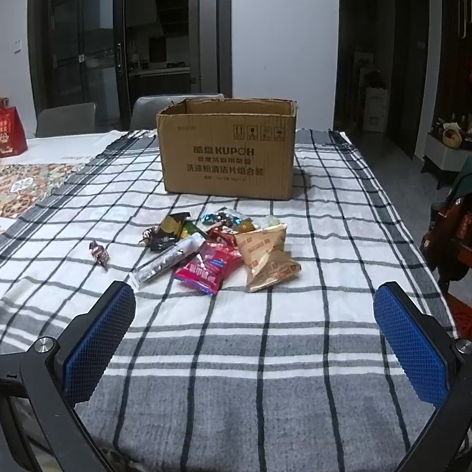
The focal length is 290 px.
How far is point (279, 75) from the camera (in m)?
1.529
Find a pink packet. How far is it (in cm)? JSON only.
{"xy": [207, 268], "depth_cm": 32.3}
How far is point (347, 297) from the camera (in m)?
0.306
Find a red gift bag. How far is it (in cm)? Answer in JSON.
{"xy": [7, 136], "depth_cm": 77.5}
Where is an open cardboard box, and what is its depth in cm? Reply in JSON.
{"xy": [228, 152], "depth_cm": 47.1}
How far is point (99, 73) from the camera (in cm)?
167.9
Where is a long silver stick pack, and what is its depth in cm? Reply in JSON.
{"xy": [167, 261], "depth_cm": 33.9}
